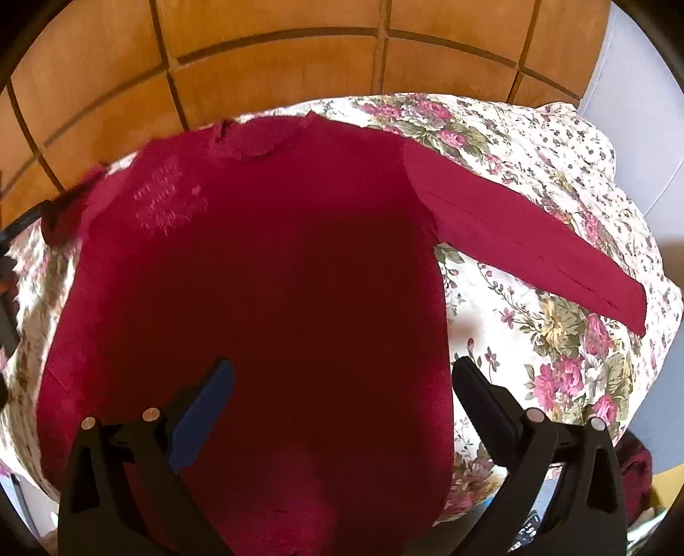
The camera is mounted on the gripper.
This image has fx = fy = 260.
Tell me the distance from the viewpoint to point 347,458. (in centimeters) 14.5 centimeters
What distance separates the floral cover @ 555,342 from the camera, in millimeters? 191 millimeters
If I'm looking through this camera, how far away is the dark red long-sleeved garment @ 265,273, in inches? 8.1 inches
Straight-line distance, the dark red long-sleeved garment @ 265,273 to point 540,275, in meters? 0.269 meters
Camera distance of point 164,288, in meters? 0.201 meters
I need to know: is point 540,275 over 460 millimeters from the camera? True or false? false
